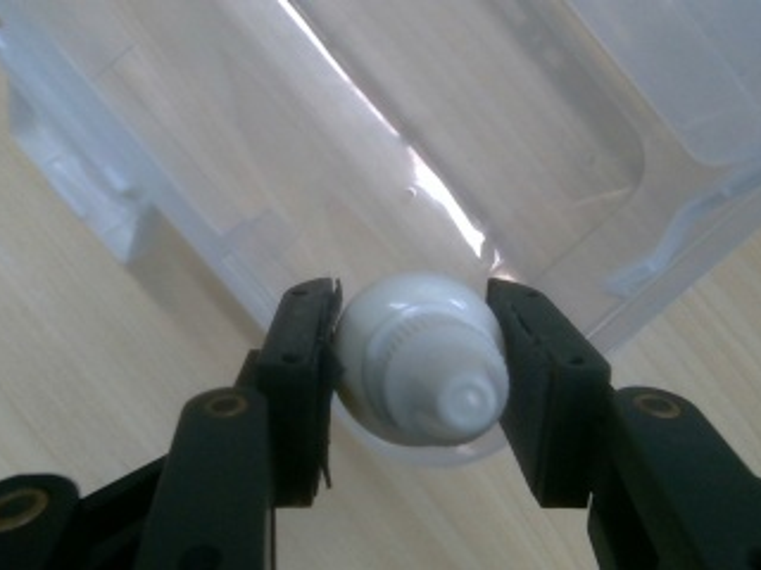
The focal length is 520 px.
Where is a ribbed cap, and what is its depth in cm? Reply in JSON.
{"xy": [419, 357], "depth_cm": 7.6}
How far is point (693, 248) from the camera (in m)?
0.256
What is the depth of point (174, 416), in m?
0.251
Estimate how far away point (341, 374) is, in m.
0.088
